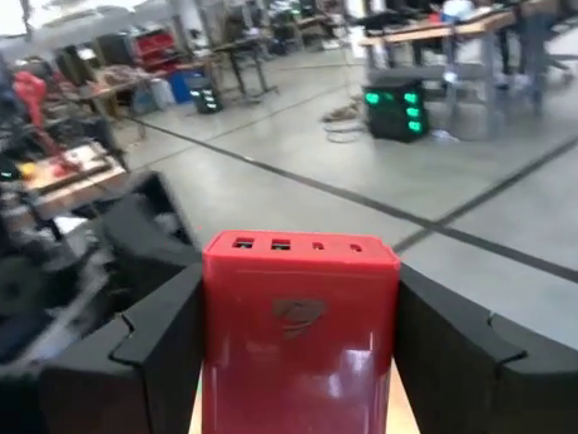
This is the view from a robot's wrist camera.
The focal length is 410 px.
How much further from the camera does the spot at pixel <468, 168> appear to be than the ports located at <280, 245>? In metres, please.
=> 2.68 m.
